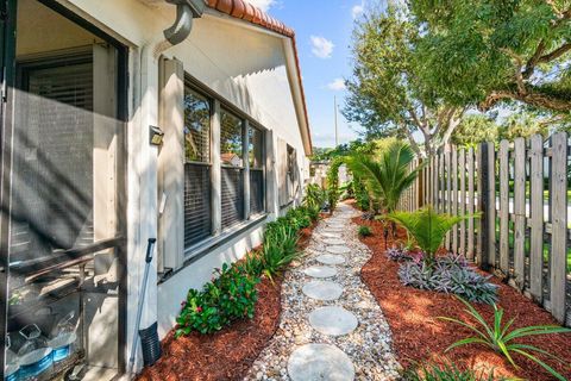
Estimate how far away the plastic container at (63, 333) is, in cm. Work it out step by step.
Edge pixels: (75, 312), (53, 362)
Physical size ≈ 37.7 cm
Apparent size = sqrt((75 - 53)^2 + (362 - 312)^2) = 55 px
Focal length ≈ 270 px
Distance from the camera = focal length * physical size / apparent size = 270 * 37.7 / 55 = 185.1 cm
